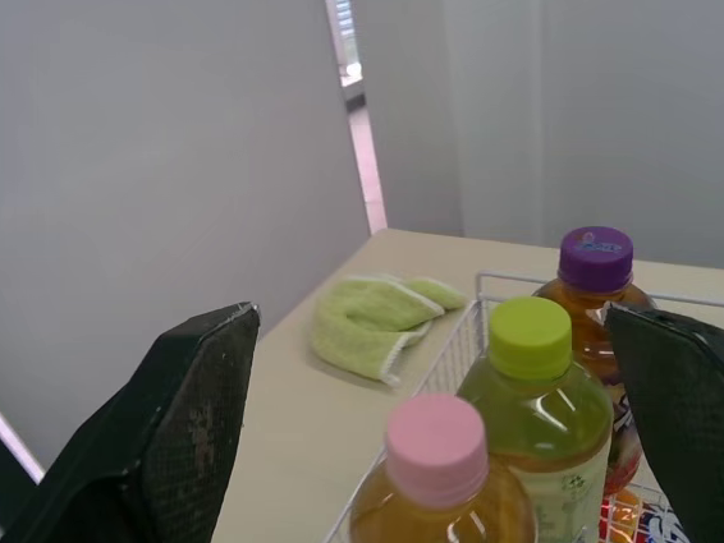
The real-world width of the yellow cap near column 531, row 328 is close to 0.028 metres.
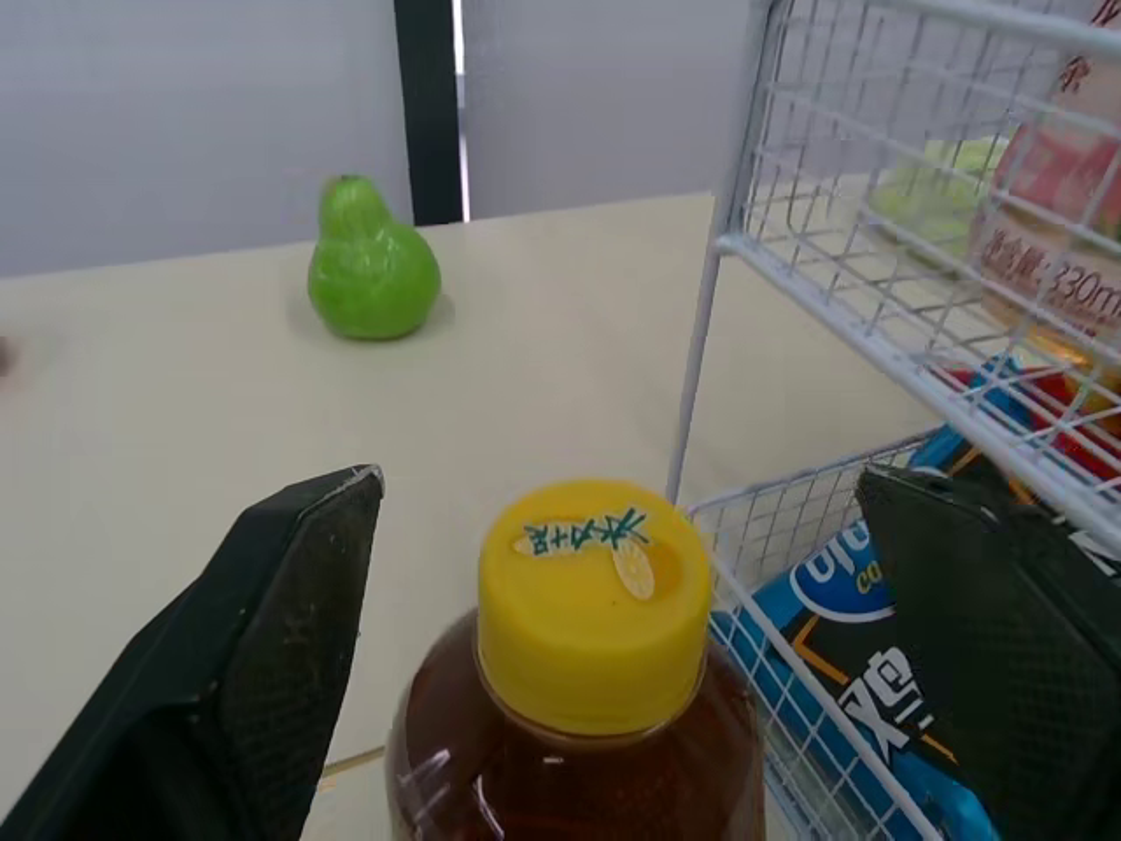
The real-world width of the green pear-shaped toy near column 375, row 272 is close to 0.068 metres.
